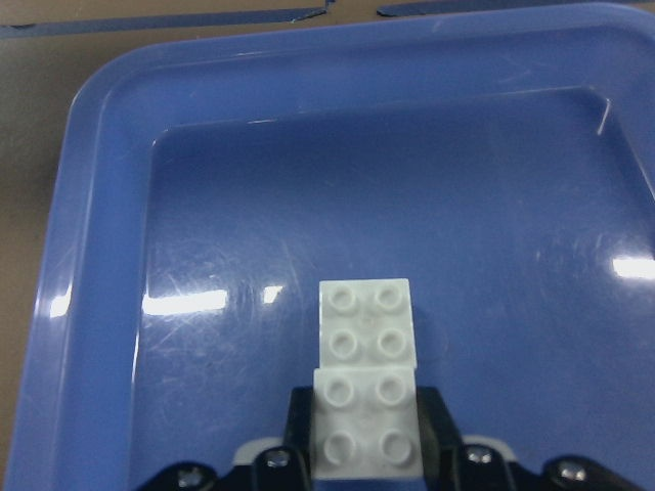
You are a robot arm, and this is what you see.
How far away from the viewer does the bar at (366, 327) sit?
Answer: 16.0cm.
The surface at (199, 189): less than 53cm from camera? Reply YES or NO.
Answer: YES.
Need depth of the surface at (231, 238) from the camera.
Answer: 20.2cm.
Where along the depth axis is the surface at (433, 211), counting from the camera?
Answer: 20.4cm.
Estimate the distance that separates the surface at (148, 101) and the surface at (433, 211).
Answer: 13.7cm.
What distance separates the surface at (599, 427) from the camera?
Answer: 16.4cm.
